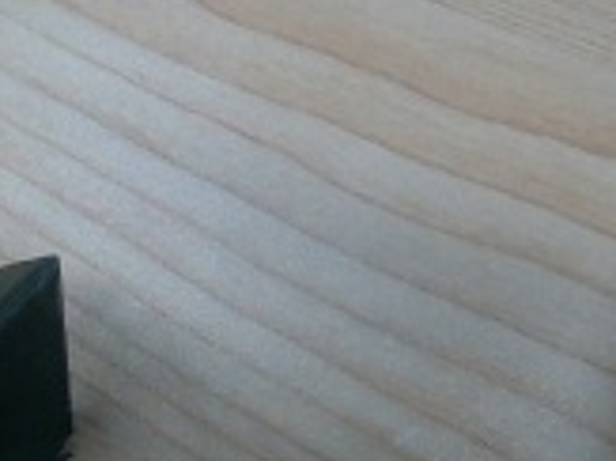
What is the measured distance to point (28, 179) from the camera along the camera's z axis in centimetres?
12.3

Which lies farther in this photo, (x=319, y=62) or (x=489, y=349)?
(x=319, y=62)

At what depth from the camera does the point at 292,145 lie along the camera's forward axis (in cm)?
12.6

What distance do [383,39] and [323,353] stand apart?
5.6 centimetres

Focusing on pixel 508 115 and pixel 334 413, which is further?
pixel 508 115

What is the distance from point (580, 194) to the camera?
0.122 metres

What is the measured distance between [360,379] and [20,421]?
4.5cm

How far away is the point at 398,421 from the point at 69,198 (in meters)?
0.058

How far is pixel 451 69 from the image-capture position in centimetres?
13.3

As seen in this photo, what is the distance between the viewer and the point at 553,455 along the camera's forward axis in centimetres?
10.2

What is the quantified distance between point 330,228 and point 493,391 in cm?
3.2

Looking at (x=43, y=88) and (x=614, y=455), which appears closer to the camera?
(x=614, y=455)

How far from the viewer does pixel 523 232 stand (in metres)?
0.118

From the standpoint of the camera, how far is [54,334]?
0.088 metres

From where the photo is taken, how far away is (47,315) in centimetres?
8.7

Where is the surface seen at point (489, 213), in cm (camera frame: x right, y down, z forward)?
(2.6, -0.2, 12.0)

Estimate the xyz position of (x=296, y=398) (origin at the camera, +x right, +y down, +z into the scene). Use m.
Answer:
(-0.002, 0.022, 0.106)

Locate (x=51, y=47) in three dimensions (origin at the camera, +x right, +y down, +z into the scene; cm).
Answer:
(-4.2, -3.0, 13.6)

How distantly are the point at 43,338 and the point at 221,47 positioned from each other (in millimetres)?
66

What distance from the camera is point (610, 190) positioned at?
0.400 ft

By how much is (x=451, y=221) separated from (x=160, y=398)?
4.8 cm
